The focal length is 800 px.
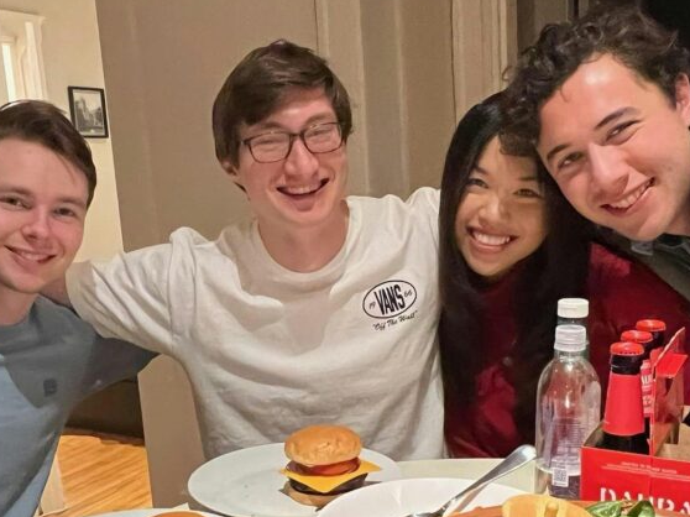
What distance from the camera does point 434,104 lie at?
2855 mm

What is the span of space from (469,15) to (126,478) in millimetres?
2743

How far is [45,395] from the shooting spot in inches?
61.0

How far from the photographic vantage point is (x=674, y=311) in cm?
184

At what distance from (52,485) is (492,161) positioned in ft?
8.76

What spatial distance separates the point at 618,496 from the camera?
1.06 m

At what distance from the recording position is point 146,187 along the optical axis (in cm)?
284

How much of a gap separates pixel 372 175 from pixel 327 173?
0.80 metres

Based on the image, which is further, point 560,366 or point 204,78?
point 204,78

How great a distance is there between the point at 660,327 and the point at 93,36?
6258 mm

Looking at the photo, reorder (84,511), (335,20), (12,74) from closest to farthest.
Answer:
(335,20), (84,511), (12,74)

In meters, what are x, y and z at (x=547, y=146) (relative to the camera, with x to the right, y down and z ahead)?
(0.39, -0.21, 1.56)

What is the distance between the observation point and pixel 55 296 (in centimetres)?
167

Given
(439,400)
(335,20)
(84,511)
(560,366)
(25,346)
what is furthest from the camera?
(84,511)

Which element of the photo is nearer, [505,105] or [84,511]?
[505,105]

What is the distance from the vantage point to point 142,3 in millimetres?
2786

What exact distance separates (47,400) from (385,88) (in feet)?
4.87

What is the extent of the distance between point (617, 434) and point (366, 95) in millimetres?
1599

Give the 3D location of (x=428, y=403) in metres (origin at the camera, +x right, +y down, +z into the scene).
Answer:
(0.19, 0.33, 1.81)

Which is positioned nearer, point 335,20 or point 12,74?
point 335,20

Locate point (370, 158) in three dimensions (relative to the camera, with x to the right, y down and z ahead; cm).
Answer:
(8, -30, 250)

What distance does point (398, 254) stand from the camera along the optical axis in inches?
70.6

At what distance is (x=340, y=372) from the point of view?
1.72 metres
